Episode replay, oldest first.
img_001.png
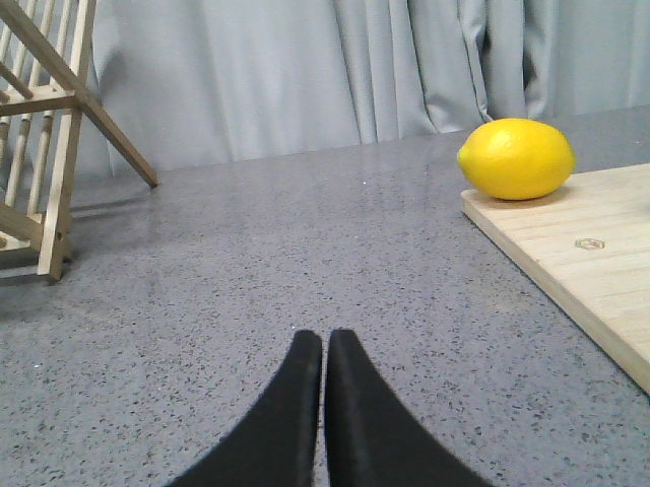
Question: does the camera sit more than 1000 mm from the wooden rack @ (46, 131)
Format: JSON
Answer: {"result": false}

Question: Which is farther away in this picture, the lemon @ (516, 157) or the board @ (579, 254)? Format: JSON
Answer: {"result": "lemon"}

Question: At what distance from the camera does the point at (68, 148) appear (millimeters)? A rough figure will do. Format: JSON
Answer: {"result_mm": 465}

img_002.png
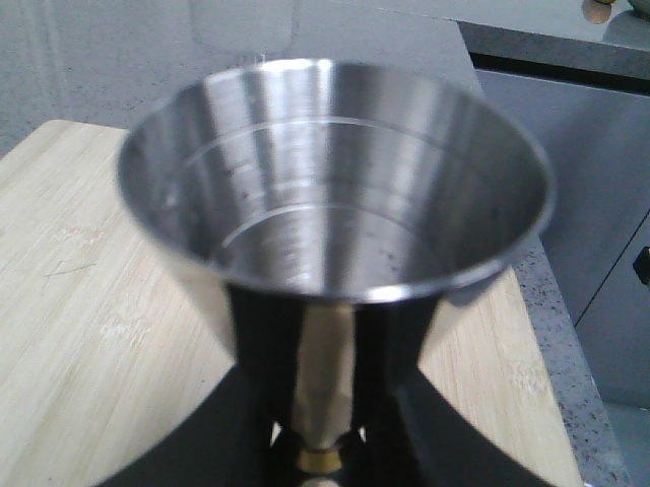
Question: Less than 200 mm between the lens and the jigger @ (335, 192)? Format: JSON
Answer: {"result": true}

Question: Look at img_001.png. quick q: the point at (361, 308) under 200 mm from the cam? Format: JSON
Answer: {"result": false}

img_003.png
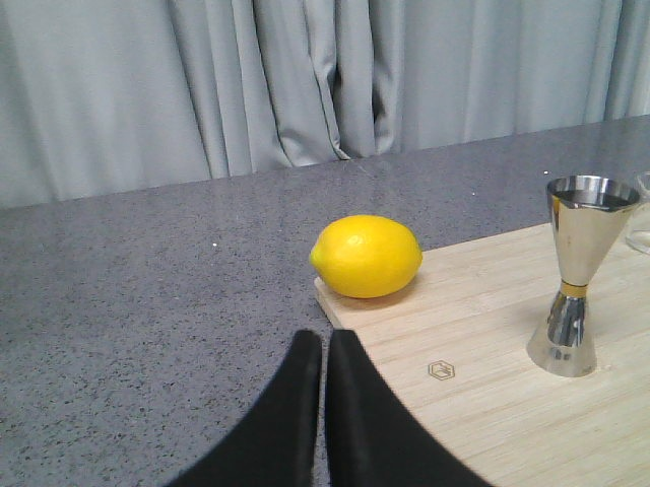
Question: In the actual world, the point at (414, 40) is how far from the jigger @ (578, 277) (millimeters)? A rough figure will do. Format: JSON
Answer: {"result_mm": 527}

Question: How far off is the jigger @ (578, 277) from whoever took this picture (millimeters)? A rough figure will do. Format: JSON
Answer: {"result_mm": 294}

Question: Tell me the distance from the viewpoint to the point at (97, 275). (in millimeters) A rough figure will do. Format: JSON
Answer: {"result_mm": 478}

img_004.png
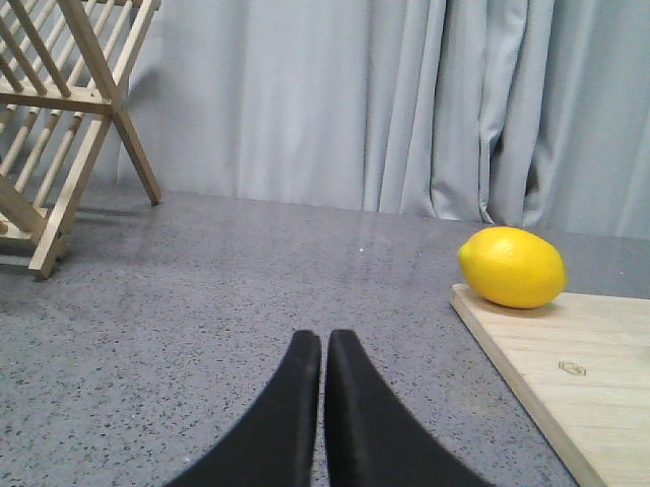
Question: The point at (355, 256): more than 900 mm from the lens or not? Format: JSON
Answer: {"result": false}

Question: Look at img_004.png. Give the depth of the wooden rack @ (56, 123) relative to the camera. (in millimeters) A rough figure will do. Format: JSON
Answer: {"result_mm": 517}

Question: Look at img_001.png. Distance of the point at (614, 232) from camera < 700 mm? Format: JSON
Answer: {"result": true}

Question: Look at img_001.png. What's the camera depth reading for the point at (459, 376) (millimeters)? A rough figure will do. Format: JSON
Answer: {"result_mm": 247}

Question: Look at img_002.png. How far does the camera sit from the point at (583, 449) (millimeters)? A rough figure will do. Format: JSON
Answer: {"result_mm": 200}

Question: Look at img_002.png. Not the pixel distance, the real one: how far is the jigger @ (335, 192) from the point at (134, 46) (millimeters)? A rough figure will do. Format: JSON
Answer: {"result_mm": 431}

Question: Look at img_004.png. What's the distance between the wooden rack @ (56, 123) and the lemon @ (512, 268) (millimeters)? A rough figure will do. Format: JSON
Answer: {"result_mm": 459}

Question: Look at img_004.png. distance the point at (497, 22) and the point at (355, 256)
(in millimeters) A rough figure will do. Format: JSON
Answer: {"result_mm": 400}

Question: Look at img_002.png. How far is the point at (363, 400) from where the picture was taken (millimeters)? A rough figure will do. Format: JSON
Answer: {"result_mm": 71}

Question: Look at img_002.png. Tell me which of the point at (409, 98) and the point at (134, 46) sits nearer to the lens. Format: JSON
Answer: {"result": "point at (409, 98)"}

